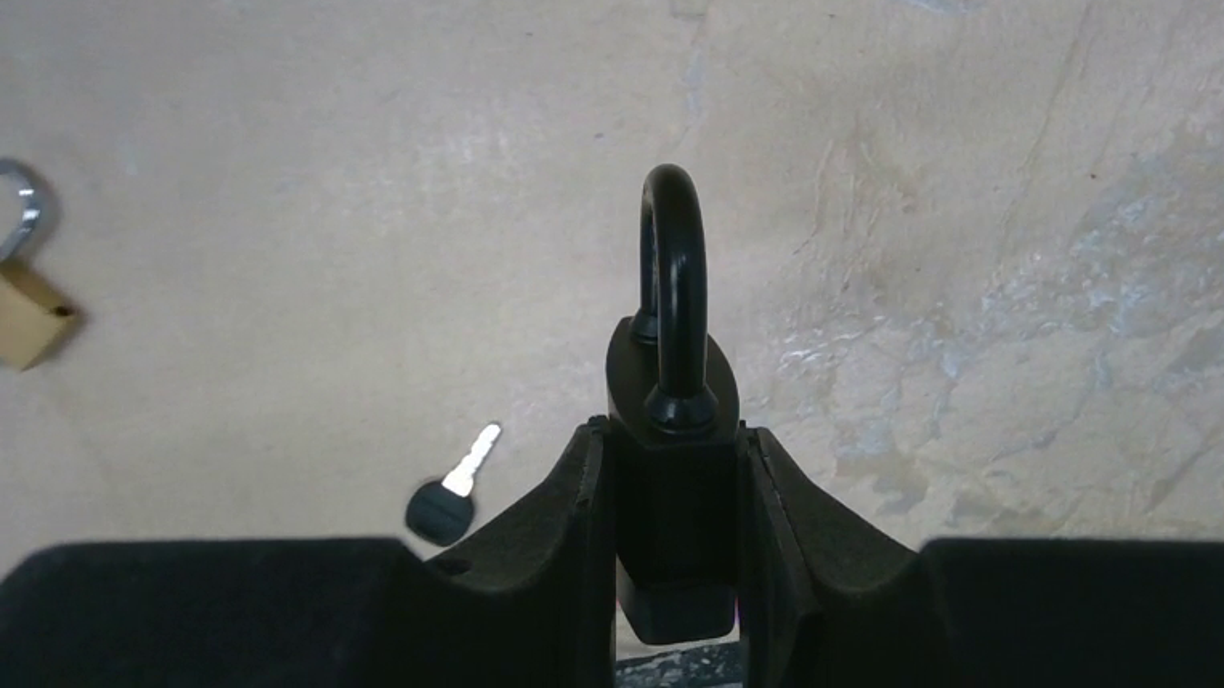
Is the black padlock at (668, 371) small enough across to fit a 5 cm opening?
1. No 2. Yes
2. Yes

Give me the range from the camera to the brass padlock at (36, 310).
1. 26 cm 2. 52 cm 3. 106 cm
1. 26 cm

Along its longest axis, how long is the black padlock at (668, 371)?
1. 9 cm 2. 4 cm
1. 9 cm

Measure how far the brass padlock at (36, 310) and the black padlock at (668, 371) are from each other.
1. 27 cm 2. 57 cm
1. 27 cm

